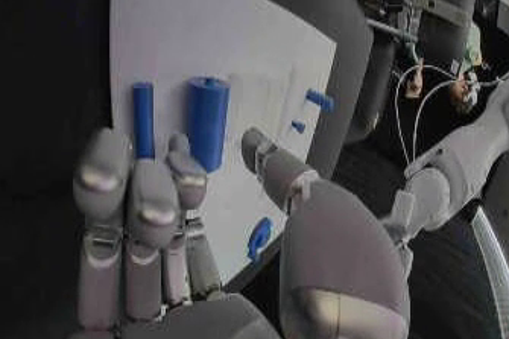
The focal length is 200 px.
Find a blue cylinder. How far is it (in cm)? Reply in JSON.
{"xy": [208, 96], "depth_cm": 14.1}
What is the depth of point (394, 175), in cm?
212.7
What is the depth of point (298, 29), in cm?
21.8
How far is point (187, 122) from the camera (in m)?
0.170
